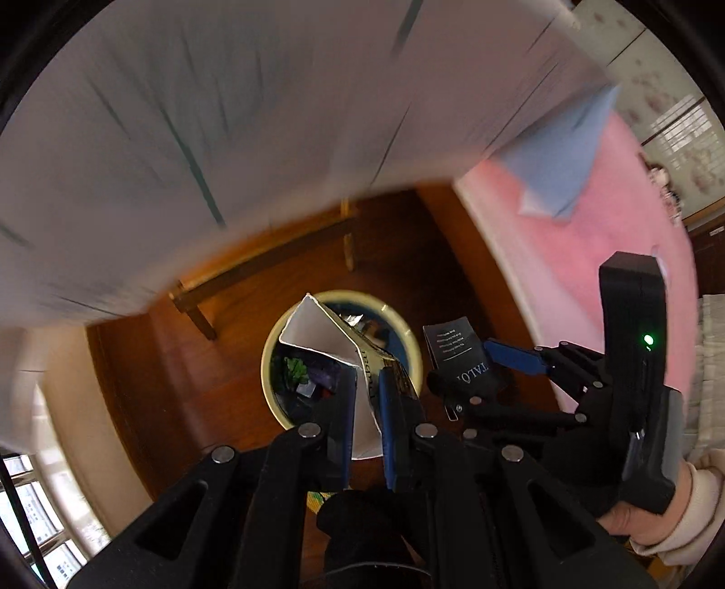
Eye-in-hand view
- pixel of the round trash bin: (277,407)
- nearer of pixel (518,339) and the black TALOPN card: the black TALOPN card
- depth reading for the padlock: not in frame
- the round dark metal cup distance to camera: no round dark metal cup visible
